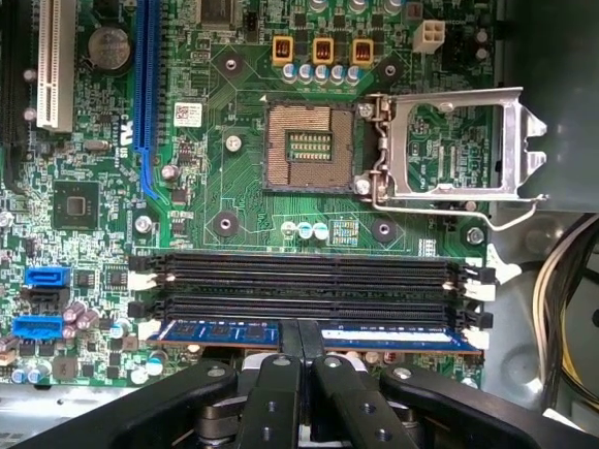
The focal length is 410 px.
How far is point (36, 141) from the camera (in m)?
0.195
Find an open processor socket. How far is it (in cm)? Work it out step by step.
Position in the image: (311, 150)
Edges: (308, 191), (311, 104)
Size in pixels = √((311 − 308)² + (191 − 104)²) = 87 px
Physical size ≈ 4.1 cm
Distance from the camera = focal length × physical size / size in pixels = 410 × 4.1 / 87 = 19.3 cm
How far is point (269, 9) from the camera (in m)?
0.193
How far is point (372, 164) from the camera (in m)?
0.192
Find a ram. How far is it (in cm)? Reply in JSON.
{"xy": [217, 332], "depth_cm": 17.7}
